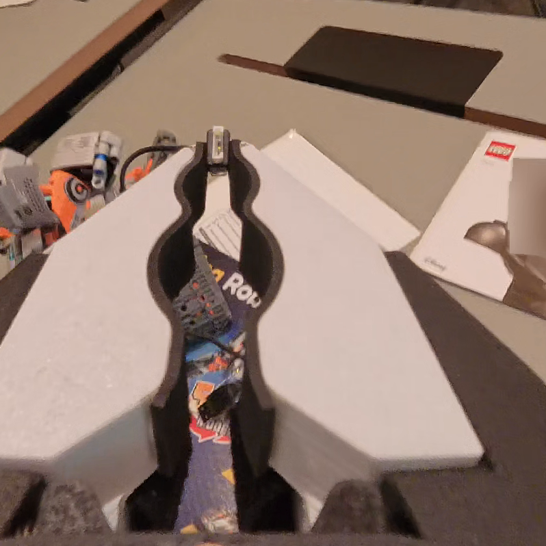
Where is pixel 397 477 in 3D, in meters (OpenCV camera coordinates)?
(0.013, 0.022, 0.068)

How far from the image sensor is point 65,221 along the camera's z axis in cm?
32.4

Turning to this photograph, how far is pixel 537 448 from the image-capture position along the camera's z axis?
72 millimetres

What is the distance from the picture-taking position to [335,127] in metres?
0.633

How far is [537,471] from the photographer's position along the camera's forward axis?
70 millimetres

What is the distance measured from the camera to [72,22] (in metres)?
0.834

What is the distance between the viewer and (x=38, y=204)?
326 mm

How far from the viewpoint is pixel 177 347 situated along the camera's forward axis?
0.078 meters

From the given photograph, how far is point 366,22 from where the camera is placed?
0.728m

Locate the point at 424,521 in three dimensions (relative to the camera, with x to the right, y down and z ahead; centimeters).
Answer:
(1.5, 2.5, 6.4)

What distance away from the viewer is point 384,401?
0.245 feet
